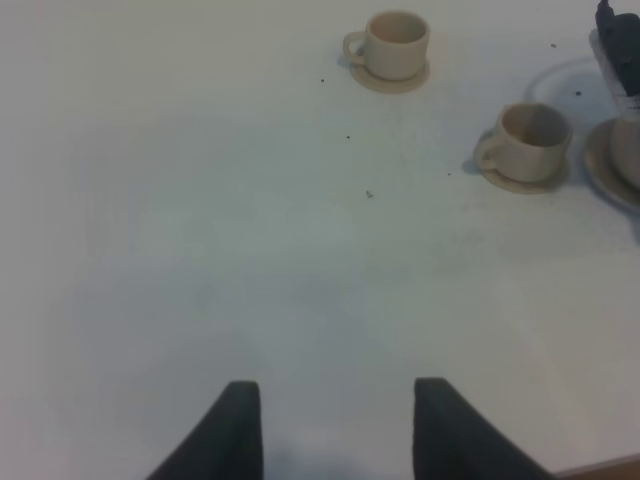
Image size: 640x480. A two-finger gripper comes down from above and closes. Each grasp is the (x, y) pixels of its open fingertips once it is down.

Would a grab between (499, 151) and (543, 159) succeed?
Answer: No

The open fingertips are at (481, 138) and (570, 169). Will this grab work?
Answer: Yes

